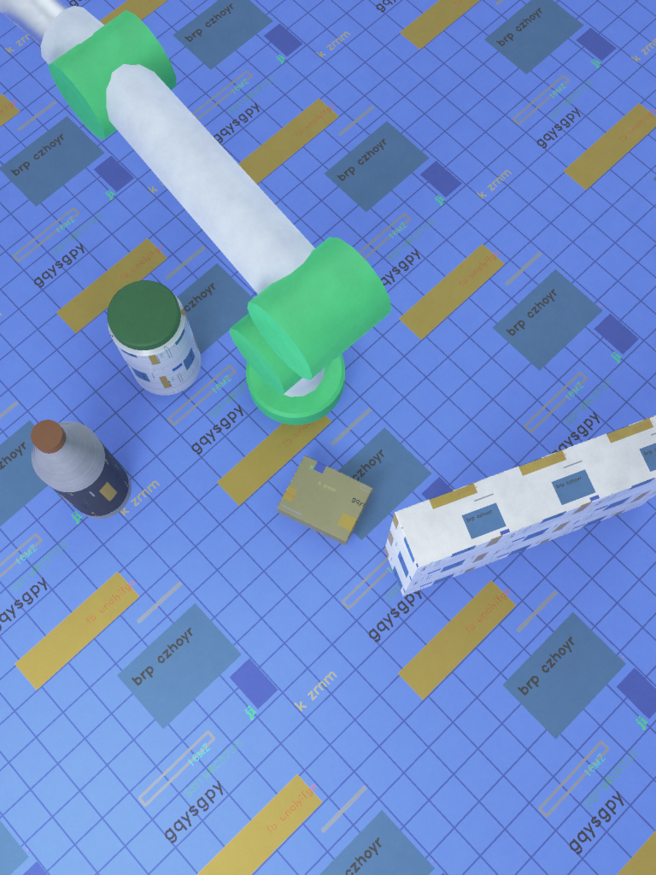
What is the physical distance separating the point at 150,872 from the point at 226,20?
1074mm

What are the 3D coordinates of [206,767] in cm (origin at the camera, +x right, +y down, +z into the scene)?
(-13.1, 35.4, 101.2)

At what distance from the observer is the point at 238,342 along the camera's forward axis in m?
1.00

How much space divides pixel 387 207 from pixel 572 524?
18.67 inches

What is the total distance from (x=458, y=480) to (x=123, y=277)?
0.49 metres

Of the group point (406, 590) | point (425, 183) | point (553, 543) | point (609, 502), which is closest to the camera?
point (609, 502)

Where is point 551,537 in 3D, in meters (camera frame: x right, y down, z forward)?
(0.249, 0.111, 1.050)

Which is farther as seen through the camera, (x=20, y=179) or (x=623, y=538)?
(x=20, y=179)

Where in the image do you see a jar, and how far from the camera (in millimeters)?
(154, 337), 994 millimeters

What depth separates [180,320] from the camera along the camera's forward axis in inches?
39.90

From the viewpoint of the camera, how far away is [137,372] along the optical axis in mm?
1072

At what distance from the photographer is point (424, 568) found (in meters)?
0.90

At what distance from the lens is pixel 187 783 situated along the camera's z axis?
3.306 ft

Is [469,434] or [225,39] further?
[225,39]

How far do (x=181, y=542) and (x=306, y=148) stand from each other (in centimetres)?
54.0

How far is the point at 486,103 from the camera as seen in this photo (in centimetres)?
125.2

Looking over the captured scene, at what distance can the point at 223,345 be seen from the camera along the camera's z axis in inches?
45.45

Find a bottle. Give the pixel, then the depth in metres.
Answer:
(79, 468), 0.938 metres

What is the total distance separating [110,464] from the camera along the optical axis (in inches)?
39.43
